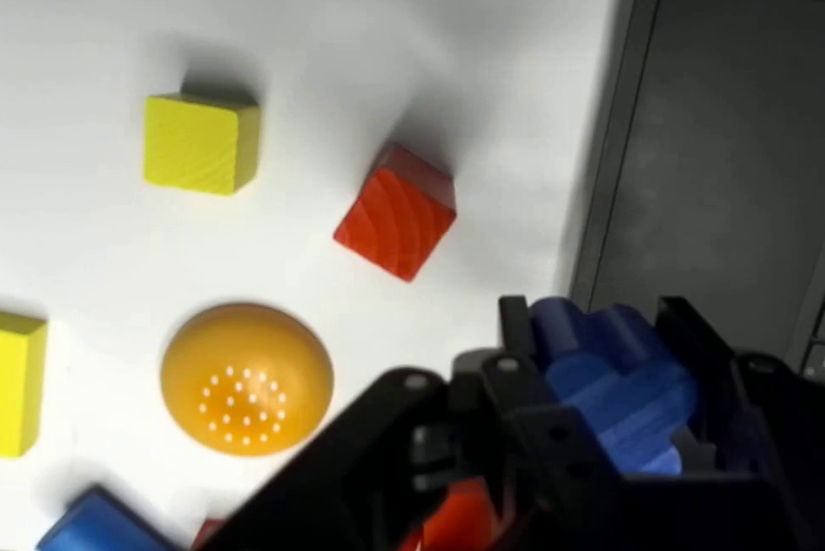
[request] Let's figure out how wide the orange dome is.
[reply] 0.070 metres.
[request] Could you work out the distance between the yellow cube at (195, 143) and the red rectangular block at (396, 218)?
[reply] 0.076 metres.
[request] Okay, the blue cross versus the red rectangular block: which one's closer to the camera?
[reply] The blue cross.
